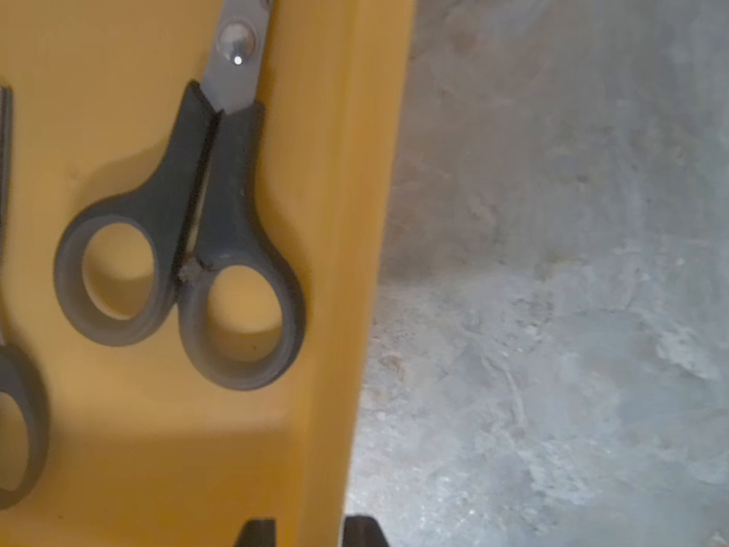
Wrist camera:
- Estimate the camera's range to the surface at (x=18, y=365). Roughly is fine.
- 6 inches
- Roughly how far is the surface at (x=47, y=344) from the surface at (x=658, y=459) in the actual scene? Roughly is fine.
- 6 inches
- Distance of the surface at (x=707, y=8) from the lens? Roughly is fine.
- 4 inches
- How far away from the viewer does the surface at (x=432, y=292) sit? Roughly is fine.
- 5 inches
- Estimate depth: the surface at (x=627, y=228). Roughly is fine.
- 5 inches
- I'd like to know the distance between the surface at (x=18, y=365) and the surface at (x=432, y=292). Roughly is fine.
- 5 inches
